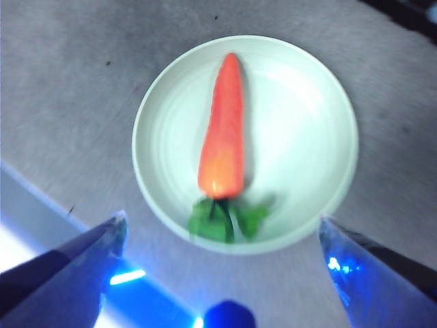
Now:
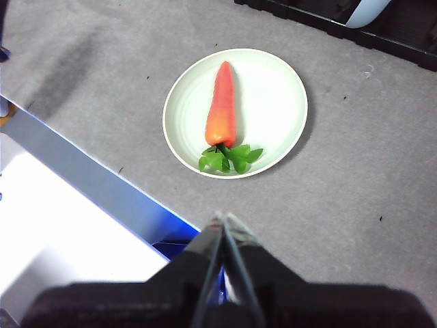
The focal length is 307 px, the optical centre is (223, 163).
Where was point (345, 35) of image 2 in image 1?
[418, 28]
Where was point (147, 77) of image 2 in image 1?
[107, 63]
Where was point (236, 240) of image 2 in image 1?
on the gripper
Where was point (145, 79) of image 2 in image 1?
[104, 66]
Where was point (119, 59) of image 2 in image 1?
[63, 26]
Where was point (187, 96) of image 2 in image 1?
[170, 106]
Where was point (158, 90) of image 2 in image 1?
[126, 87]
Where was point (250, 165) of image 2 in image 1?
[262, 224]
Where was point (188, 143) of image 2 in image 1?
[171, 182]
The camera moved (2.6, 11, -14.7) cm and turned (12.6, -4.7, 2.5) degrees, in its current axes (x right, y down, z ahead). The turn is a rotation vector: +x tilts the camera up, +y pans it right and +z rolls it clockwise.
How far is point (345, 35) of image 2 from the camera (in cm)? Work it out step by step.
Same point in image 1: (418, 28)
Lens distortion: small
Corrected for the turn = (418, 28) rotated by (-12.6, 4.7, -2.5) degrees = (435, 89)
Parallax in x = 435 - 345 = 90 px
Pixels from centre = 435 - 223 = 212 px
Depth = (focal length · move right - pixels from centre · move ahead) / parallax = (307 · 2.6 - 212 · (-14.7)) / 90 = (798.2 - (-3116.4)) / 90 = 3914.6 / 90 = 43.5 cm
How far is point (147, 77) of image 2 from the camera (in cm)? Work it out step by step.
Same point in image 1: (107, 63)
Lens distortion: small
Corrected for the turn = (107, 63) rotated by (-12.6, 4.7, -2.5) degrees = (137, 140)
Parallax in y = 140 - 77 = 63 px
Pixels from centre = 140 - 163 = -23 px
Depth = (focal length · move down - pixels from centre · move ahead) / parallax = (307 · 11 - (-23) · (-14.7)) / 63 = (3377 - 338.1) / 63 = 3038.9 / 63 = 48.2 cm
